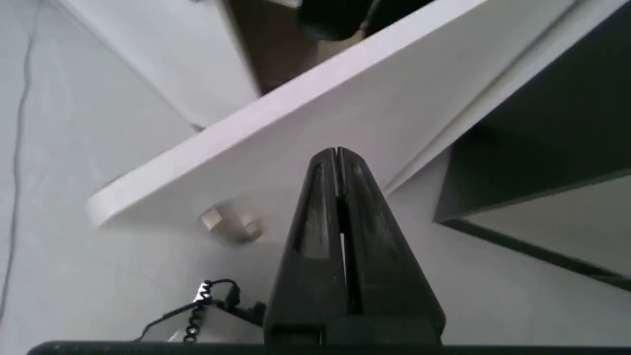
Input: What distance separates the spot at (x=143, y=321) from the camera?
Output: Estimated at 31.8 inches.
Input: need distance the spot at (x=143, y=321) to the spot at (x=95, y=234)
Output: 10.5 inches
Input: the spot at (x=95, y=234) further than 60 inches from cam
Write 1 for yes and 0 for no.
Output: 0
